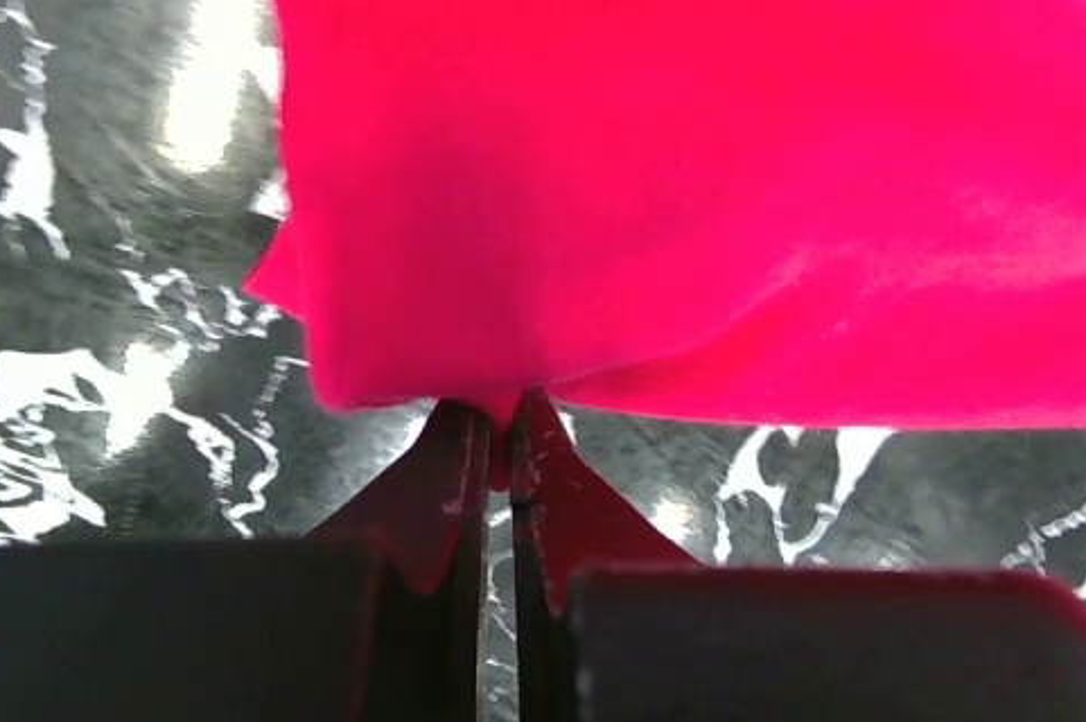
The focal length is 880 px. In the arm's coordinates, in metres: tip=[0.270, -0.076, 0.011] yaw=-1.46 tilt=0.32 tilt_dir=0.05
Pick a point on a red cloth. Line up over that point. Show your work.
Red cloth: pixel (741, 82)
Spot straight below the gripper: (504, 408)
Offset right in the image ≈ 0.030 m
Offset up in the image ≈ 0.059 m
Image right, in the arm's axes = (cos(yaw), sin(yaw)) = (cos(-1.46), sin(-1.46)) = (0.111, -0.994)
Image up, in the arm's axes = (-sin(yaw), cos(yaw)) = (0.994, 0.111)
Move = offset right × image right + offset up × image up = 0.030 × (0.111, -0.994) + 0.059 × (0.994, 0.111) = (0.062, -0.023) m
Goal = tip + move = (0.270, -0.076) + (0.062, -0.023) = (0.332, -0.099) m
Length of the move = √(0.062² + (-0.023)²) = 0.066 m
Lined up before moving (within 0.02 m)? 0.066 ≥ 0.02, so no
